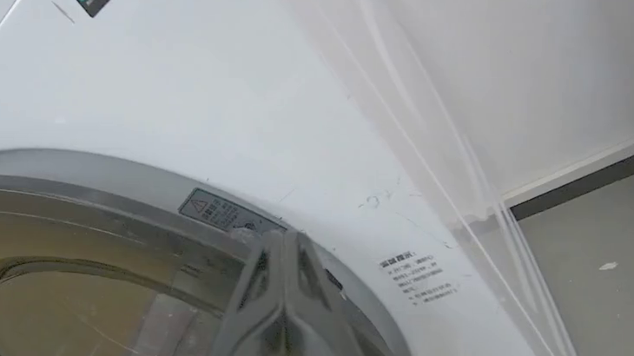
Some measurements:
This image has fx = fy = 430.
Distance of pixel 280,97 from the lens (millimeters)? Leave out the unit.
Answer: 204
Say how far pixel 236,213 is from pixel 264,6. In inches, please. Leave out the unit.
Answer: 4.1
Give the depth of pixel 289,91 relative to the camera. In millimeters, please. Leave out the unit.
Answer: 202
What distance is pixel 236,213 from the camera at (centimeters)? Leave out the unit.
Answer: 23.0
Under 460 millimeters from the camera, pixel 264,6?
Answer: Yes
